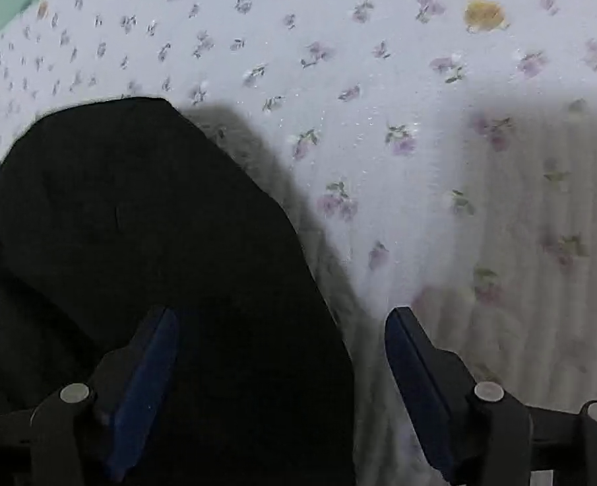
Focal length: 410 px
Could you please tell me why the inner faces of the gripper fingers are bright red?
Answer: The inner faces of the gripper fingers are actually dark blue, not bright red.
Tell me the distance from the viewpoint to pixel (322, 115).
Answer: Roughly 16.2 centimeters.
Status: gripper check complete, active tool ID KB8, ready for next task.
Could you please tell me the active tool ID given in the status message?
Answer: The active tool ID is KB8.
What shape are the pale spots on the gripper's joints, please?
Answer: Round, like small discs.
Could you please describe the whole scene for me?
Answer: A piece of black fabric lies on a pale, quilted-looking surface printed with small flowers. Two dark gripper fingers with blue inner faces reach in from the bottom of the view, and soft shadows fall across the surface.
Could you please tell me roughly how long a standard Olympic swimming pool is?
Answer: A standard Olympic swimming pool is 50 metres long.
